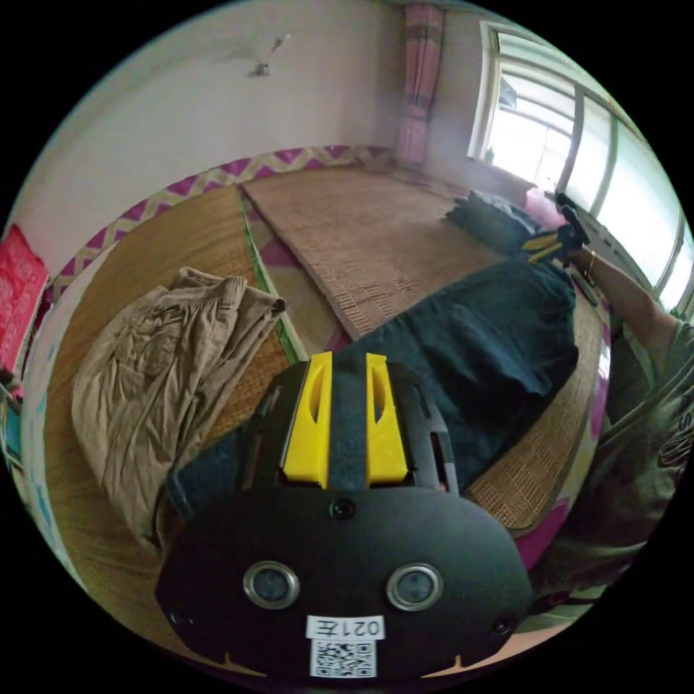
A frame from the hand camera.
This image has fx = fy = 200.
Input: How far does the surface at x=463, y=418 lie from the point of view of this shot in centimeters? Leave out the unit.
Output: 26.7
Input: Out of the surface at x=299, y=515 and the surface at x=236, y=292, which one is the farther away?
Output: surface at x=236, y=292
Input: Now find how far the surface at x=202, y=400 is from the surface at x=212, y=209. Give it in centimeters. Leave out the unit.
Output: 104.2
Input: distance camera the surface at x=520, y=456
Give it in centimeters. Leave out the unit.
Output: 23.1
Input: I'd like the distance from the camera to the surface at x=348, y=309. Give it in centimeters. Leave out the unit.
Output: 37.1
Input: What is the Euclidean distance between the surface at x=520, y=456 and the surface at x=236, y=292 in centimeters? Leave out the unit.
Output: 54.3
